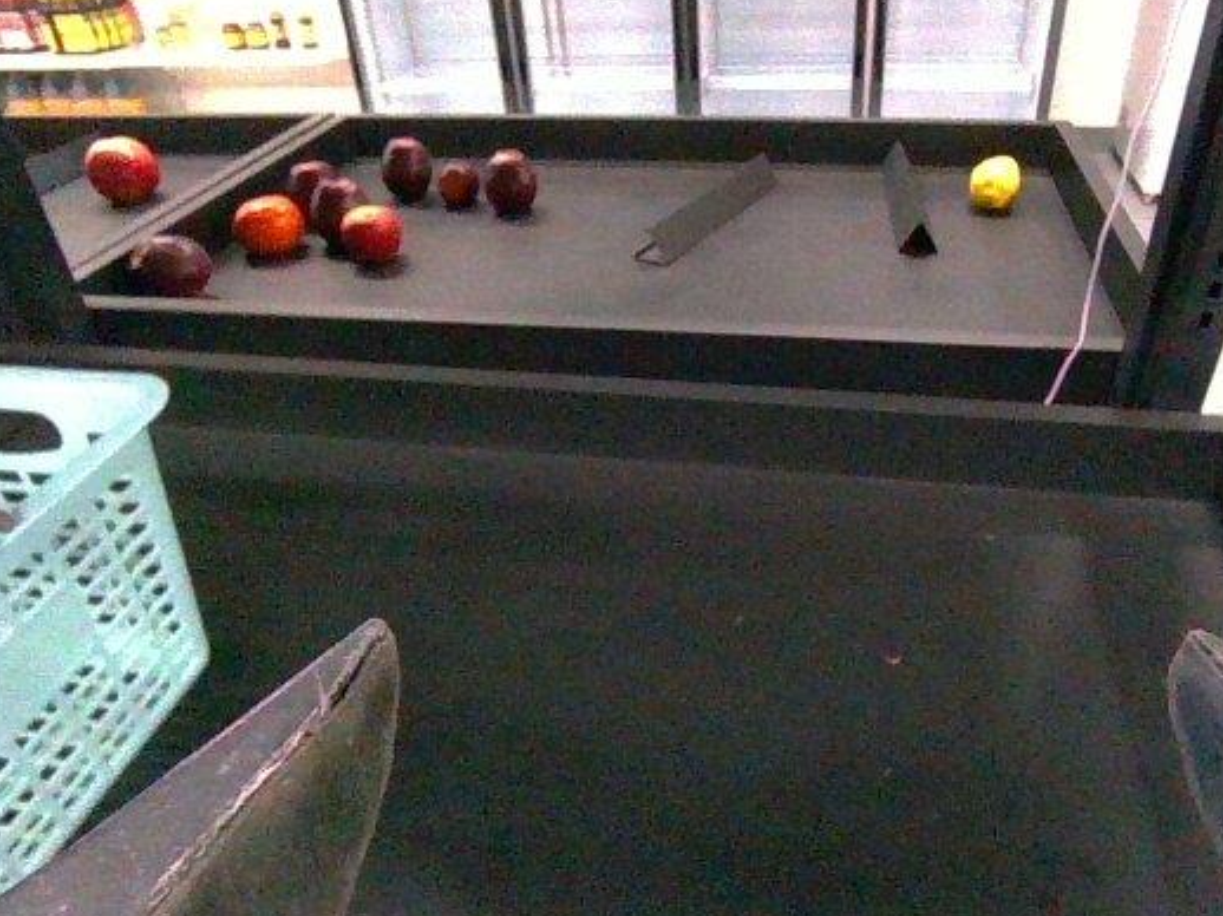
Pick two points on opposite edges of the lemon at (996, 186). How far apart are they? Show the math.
True span ≈ 8.2 cm
Endpoints: (996, 156), (996, 216)
Span in the image = 216 − 156 = 60 px
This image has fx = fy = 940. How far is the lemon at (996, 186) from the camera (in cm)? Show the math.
Depth = focal length × true span ÷ span in the image = 940 × 8.2 ÷ 60 = 128.5 cm
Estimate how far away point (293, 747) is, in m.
0.079
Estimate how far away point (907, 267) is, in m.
1.158
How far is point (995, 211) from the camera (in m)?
1.312
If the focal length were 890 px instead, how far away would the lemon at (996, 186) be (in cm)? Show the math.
Depth = focal length × true span ÷ span in the image = 890 × 8.2 ÷ 60 = 121.6 cm
